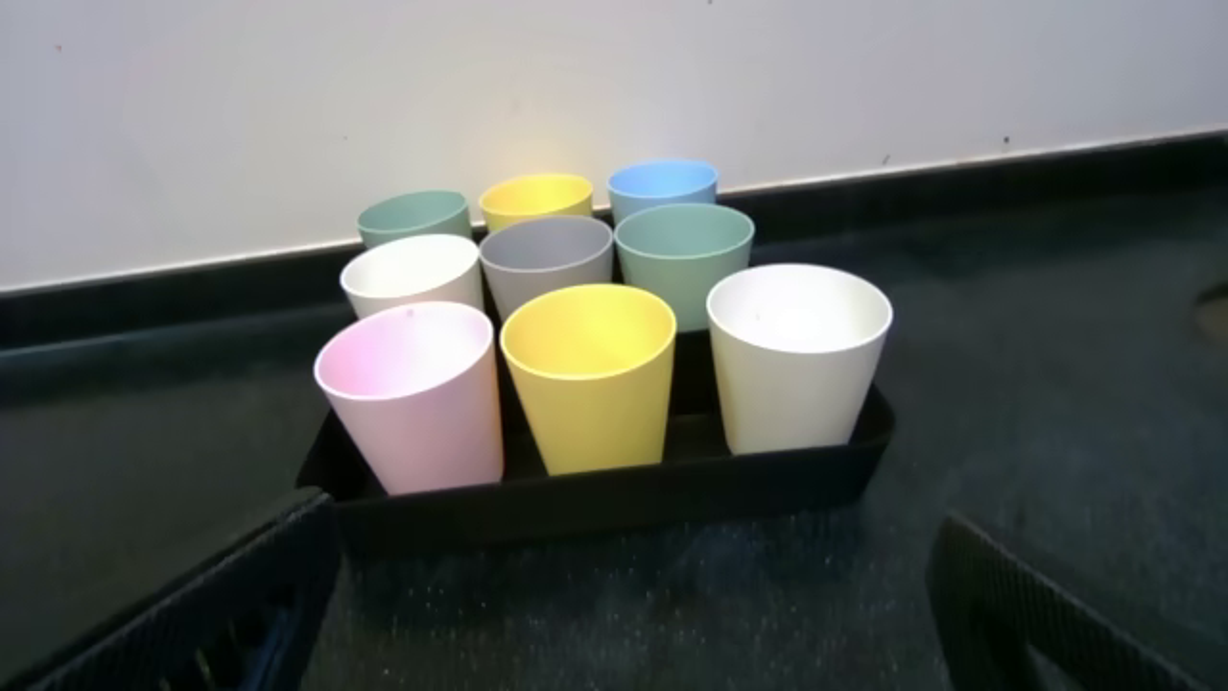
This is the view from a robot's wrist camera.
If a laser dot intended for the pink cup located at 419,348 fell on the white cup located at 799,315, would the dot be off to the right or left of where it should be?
Right.
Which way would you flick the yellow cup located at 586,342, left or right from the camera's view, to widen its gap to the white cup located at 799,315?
Left.
